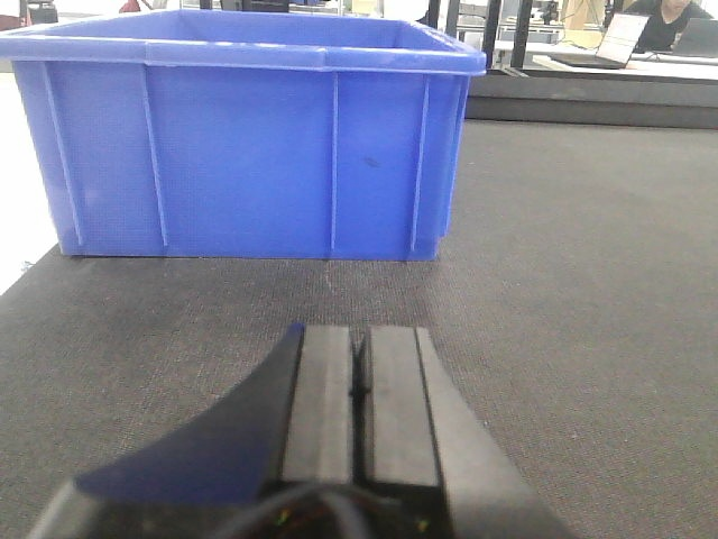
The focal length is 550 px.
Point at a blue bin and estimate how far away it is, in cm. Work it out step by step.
Location: (248, 147)
Endpoints: (30, 130), (460, 137)
Size in the image = √((460 − 30)² + (137 − 130)²) = 430 px
True size ≈ 32.0 cm
Distance from the camera = focal length × true size / size in the image = 550 × 32.0 / 430 = 40.9 cm
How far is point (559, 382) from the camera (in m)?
0.337
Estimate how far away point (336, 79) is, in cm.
39.7
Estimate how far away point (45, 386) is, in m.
0.313
